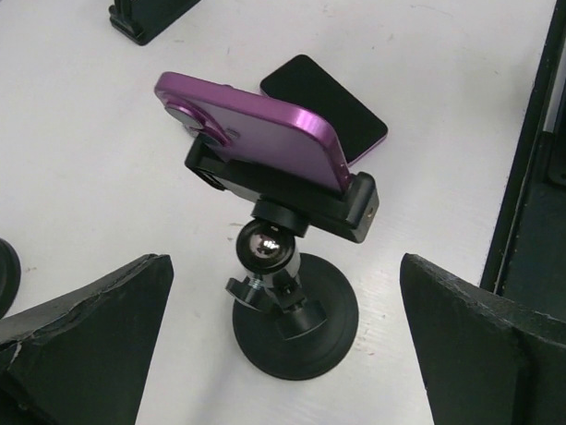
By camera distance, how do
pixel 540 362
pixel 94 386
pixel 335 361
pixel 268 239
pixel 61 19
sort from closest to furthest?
pixel 540 362 < pixel 94 386 < pixel 268 239 < pixel 335 361 < pixel 61 19

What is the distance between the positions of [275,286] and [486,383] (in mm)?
126

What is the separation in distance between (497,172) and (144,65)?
426 millimetres

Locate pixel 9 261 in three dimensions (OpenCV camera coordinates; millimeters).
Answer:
(-276, 50, 403)

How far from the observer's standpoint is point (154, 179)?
43.5 centimetres

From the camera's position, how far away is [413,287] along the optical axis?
5.15 inches

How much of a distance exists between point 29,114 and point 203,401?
1.303ft

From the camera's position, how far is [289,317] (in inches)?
8.76

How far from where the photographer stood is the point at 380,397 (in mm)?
334

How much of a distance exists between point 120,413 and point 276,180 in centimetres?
10.4

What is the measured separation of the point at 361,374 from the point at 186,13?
482 millimetres

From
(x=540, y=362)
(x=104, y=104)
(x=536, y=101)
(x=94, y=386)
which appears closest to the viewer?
(x=540, y=362)

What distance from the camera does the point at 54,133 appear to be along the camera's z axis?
1.547 ft

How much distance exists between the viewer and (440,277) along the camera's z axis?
0.370ft

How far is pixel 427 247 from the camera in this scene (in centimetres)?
37.9

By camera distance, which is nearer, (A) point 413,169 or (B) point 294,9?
(A) point 413,169

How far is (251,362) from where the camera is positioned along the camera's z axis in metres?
0.346

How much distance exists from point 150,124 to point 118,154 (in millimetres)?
50

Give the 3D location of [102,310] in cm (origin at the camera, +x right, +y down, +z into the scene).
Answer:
(-4.4, 2.4, 9.8)

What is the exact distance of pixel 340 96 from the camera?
1.457 ft

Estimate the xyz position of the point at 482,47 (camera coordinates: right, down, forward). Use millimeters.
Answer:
(232, -192, 461)

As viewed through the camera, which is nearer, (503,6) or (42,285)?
(42,285)

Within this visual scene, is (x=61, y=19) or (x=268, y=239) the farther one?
(x=61, y=19)
